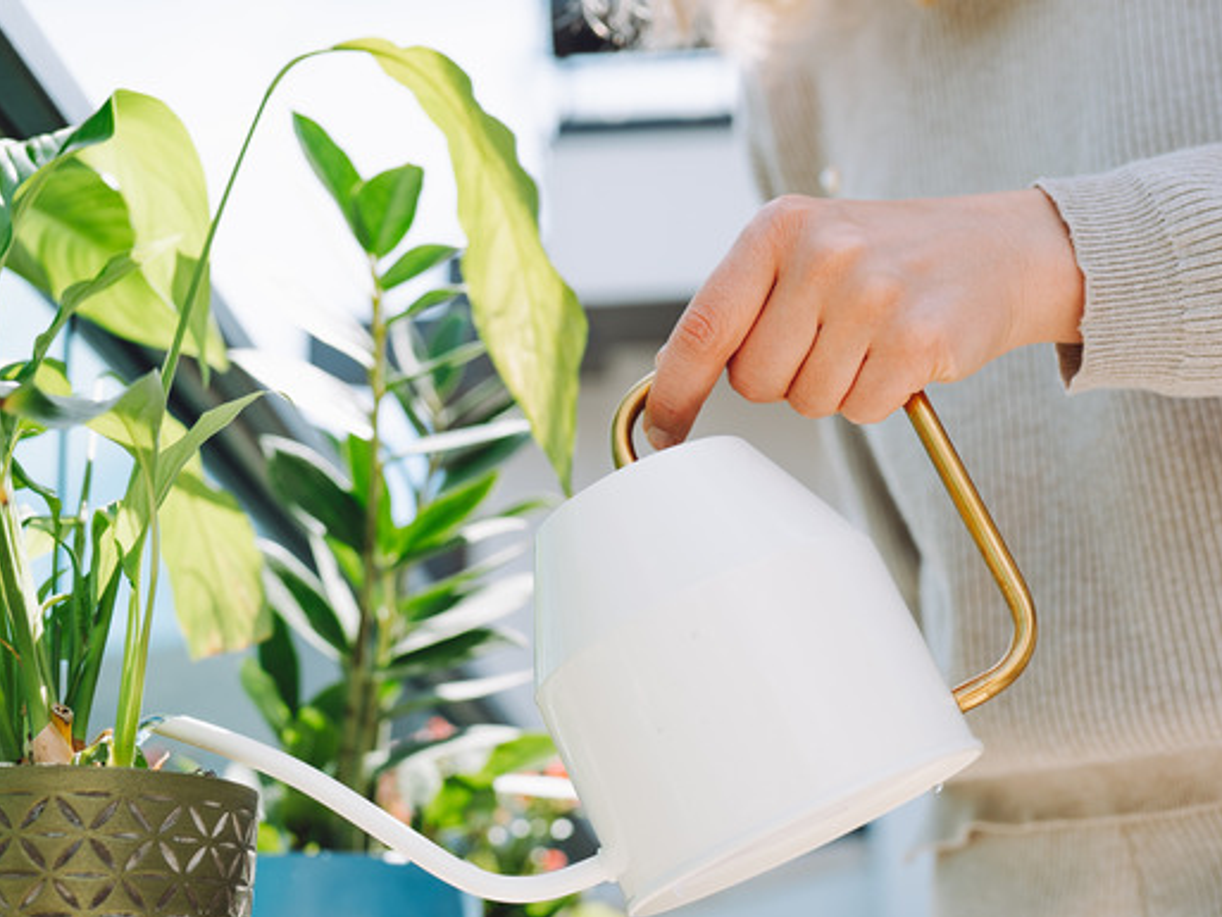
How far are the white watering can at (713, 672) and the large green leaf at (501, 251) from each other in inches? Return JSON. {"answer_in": 10.7}
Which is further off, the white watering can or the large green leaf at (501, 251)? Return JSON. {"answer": "large green leaf"}
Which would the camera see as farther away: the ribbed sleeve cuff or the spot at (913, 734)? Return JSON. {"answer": "ribbed sleeve cuff"}
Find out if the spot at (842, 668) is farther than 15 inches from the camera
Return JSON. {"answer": true}
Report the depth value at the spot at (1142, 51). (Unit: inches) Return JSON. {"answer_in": 44.2}
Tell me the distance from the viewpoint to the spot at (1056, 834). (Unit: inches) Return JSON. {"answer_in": 44.1}
